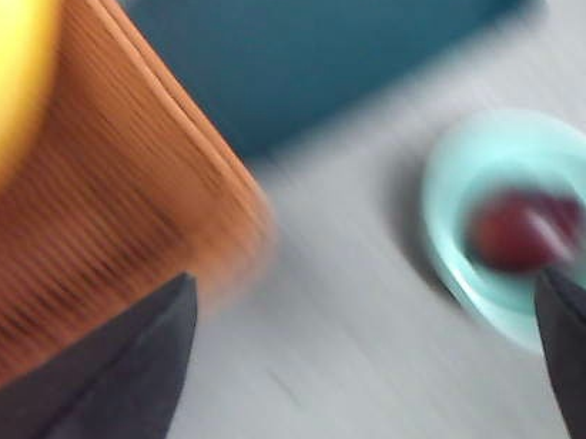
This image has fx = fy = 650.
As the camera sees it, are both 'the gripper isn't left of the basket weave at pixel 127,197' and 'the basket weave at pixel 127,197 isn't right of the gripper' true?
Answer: yes
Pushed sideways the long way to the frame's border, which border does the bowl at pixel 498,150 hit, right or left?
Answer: left
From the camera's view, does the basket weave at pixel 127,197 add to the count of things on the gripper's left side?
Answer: yes
